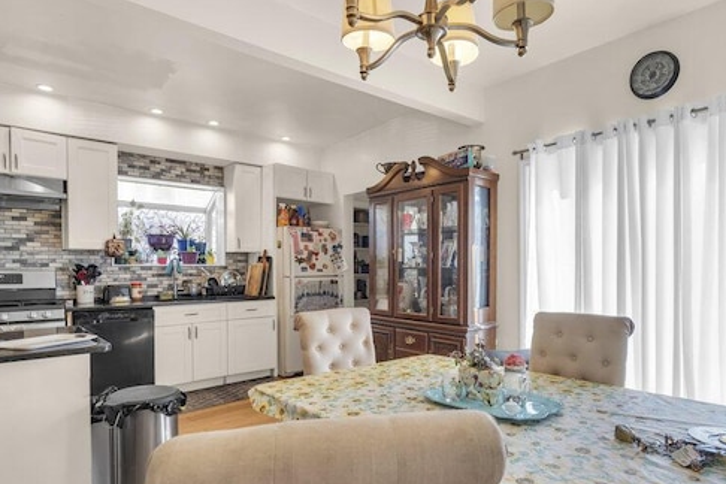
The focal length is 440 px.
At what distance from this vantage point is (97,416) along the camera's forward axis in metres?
2.34

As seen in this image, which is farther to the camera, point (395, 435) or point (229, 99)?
point (229, 99)

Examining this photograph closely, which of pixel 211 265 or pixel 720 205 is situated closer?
pixel 720 205

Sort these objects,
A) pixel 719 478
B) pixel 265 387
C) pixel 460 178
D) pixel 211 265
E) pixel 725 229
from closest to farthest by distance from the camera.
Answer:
pixel 719 478 → pixel 265 387 → pixel 725 229 → pixel 460 178 → pixel 211 265

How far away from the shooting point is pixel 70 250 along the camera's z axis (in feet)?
13.6

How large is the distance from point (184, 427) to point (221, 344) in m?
1.15

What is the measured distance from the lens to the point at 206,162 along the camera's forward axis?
4.88 m

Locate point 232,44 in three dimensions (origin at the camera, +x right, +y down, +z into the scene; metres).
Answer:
(-0.65, -1.00, 2.39)

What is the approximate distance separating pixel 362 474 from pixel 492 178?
3.06 m

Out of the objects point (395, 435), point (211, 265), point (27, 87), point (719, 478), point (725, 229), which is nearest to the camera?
point (395, 435)

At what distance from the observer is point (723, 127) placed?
217 cm

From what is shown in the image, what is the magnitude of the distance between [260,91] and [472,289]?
2252 millimetres

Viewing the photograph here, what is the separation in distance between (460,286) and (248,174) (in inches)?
109

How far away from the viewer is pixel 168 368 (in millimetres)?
4079

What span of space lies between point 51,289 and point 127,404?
7.89 feet

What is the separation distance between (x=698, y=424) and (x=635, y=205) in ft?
5.45

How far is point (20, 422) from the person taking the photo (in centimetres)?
193

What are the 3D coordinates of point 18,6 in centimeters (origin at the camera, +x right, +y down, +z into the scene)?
(-180, -123, 262)

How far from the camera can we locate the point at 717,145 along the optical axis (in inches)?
86.2

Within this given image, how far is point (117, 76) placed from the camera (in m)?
3.51

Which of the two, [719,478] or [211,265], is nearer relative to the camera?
[719,478]

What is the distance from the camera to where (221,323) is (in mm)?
4428

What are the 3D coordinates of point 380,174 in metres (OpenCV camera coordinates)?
(0.19, -0.69, 4.62)
